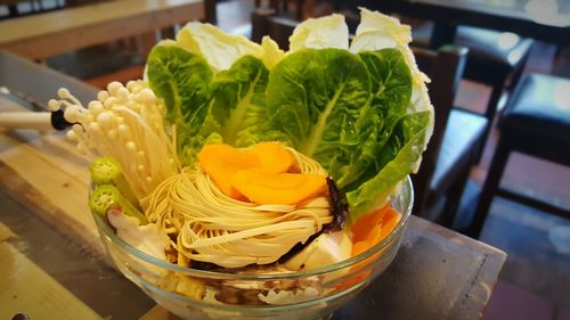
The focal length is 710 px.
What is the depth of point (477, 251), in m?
0.531
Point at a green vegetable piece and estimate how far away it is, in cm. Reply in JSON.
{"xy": [319, 104], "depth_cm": 48.3}
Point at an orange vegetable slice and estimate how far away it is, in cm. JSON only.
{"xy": [277, 186], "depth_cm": 42.9}
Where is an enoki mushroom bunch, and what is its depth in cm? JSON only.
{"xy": [123, 132], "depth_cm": 43.9}
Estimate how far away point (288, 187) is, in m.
0.428
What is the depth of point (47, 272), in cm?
49.8
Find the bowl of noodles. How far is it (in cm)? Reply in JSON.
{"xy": [255, 281], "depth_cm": 38.4}
